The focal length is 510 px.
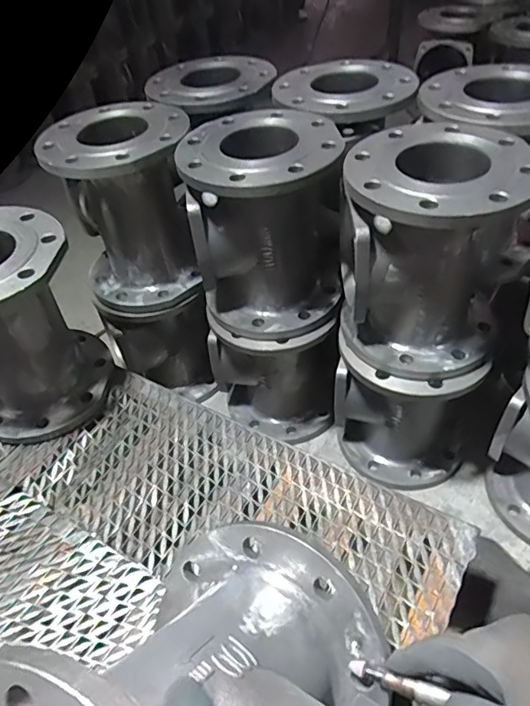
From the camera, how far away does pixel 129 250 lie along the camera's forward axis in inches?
31.60

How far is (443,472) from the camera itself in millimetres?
848

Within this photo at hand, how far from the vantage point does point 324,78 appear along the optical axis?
2.593 feet

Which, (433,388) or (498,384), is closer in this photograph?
(433,388)

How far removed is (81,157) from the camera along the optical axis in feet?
2.210

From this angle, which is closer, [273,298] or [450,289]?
[450,289]

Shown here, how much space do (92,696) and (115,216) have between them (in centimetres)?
65.8

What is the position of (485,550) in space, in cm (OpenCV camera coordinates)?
(31.0, 27.8, 72.2)

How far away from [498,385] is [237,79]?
0.738 metres

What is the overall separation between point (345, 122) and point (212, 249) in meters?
0.266

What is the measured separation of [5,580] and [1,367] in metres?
0.265

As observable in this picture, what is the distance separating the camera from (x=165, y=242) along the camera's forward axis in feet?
2.661

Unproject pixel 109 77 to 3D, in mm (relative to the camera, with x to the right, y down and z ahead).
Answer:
(-591, -1043, 1951)

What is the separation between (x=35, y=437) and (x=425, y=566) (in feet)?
1.746

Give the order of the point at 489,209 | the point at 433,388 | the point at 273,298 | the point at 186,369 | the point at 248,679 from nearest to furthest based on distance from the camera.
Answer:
1. the point at 248,679
2. the point at 489,209
3. the point at 433,388
4. the point at 273,298
5. the point at 186,369

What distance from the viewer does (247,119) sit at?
0.703m

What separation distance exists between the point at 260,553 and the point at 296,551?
0.037 metres

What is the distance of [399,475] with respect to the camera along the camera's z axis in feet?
2.825

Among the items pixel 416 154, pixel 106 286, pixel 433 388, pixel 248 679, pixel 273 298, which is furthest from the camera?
pixel 106 286

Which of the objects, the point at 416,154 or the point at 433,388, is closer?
the point at 416,154

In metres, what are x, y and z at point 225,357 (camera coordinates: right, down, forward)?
(-0.067, 0.008, 0.878)

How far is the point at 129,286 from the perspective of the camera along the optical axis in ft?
2.779

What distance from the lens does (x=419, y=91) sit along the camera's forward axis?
746 mm
